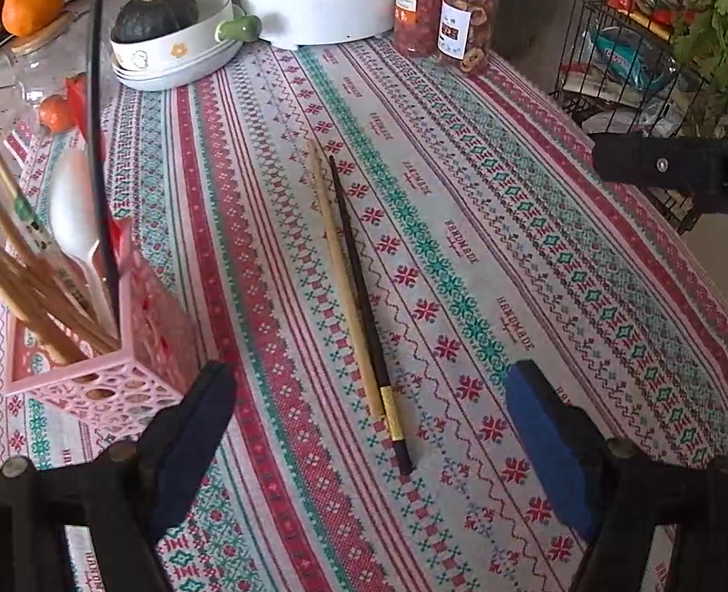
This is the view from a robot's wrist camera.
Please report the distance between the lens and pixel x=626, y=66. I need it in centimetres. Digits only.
36.7
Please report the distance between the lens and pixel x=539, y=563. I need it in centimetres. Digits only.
17.1
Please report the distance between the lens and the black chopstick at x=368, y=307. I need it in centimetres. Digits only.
25.3
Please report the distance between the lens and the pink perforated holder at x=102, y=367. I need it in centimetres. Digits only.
13.5
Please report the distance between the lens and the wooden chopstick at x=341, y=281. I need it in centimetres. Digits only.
26.0
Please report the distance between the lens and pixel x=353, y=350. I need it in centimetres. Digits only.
24.4
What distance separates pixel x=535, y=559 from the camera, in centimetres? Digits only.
17.2
